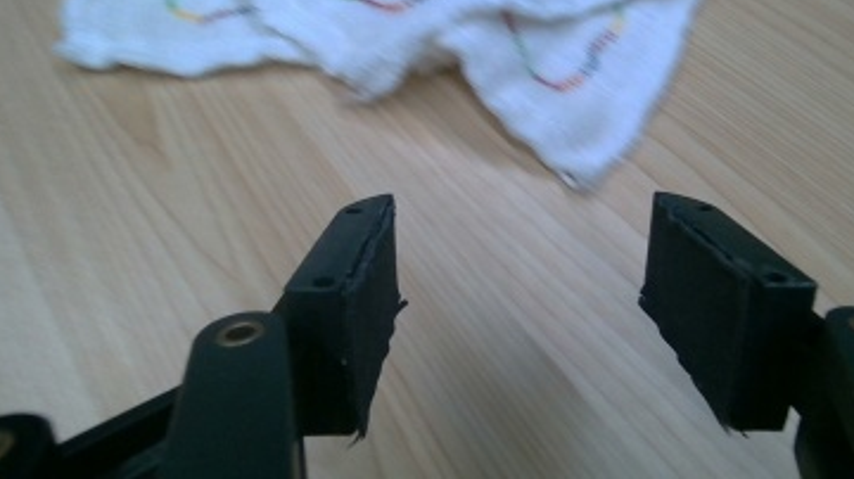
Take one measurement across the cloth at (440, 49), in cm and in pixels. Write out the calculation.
Real size ≈ 21.9 cm
Endpoints: (58, 49), (682, 49)
Size in pixels = 682 - 58 = 624 px
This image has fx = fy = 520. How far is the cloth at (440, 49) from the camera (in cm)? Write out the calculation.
Distance from the camera = focal length * real size / size in pixels = 520 * 21.9 / 624 = 18.2 cm
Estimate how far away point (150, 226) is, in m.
0.139
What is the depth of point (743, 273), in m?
0.070
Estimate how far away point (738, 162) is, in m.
0.169
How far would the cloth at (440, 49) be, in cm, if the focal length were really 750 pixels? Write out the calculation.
Distance from the camera = focal length * real size / size in pixels = 750 * 21.9 / 624 = 26.3 cm
